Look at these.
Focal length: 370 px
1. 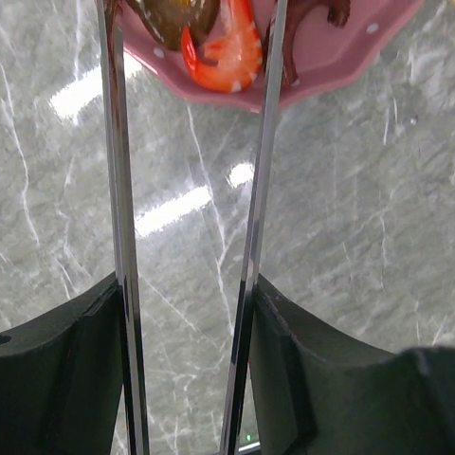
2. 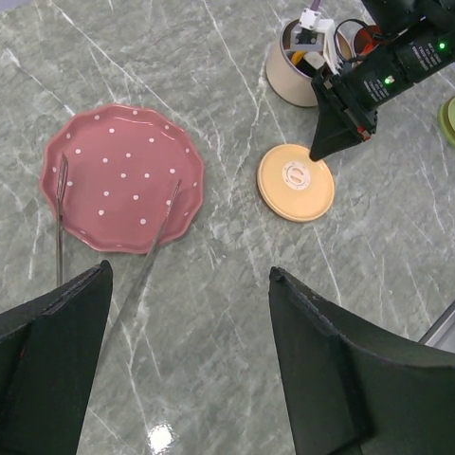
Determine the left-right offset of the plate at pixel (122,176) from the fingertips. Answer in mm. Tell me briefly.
Something like 100 millimetres left.
